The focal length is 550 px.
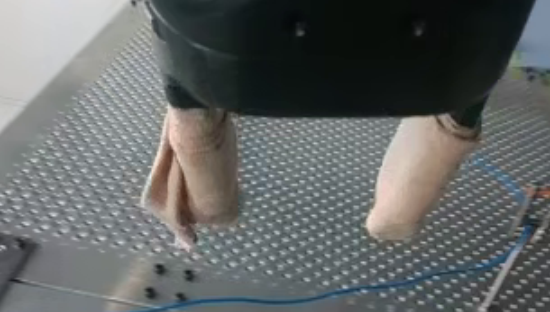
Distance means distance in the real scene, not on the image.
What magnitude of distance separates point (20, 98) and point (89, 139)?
4.648ft

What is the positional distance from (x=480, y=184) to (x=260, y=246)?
33.9 cm

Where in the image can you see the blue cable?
(271, 300)

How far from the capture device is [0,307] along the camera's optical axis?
49.1cm

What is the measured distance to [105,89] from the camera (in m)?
0.814

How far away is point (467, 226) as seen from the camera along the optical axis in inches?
26.40

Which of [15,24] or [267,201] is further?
[15,24]

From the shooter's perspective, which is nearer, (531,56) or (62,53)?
(531,56)

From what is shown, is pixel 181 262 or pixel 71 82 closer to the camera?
pixel 181 262

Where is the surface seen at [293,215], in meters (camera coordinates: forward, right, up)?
(0.649, 0.021, -0.071)

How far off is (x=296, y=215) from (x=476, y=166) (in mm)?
301

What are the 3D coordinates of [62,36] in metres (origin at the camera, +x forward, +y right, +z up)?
(1.779, -0.682, 0.381)

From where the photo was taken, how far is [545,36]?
118.5 centimetres

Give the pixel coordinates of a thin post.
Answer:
(505, 264)

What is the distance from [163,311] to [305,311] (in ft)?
0.445

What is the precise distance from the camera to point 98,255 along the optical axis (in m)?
0.555

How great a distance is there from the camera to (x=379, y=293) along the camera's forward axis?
0.562 metres

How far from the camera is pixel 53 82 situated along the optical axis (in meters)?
0.808

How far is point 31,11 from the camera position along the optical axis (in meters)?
1.735
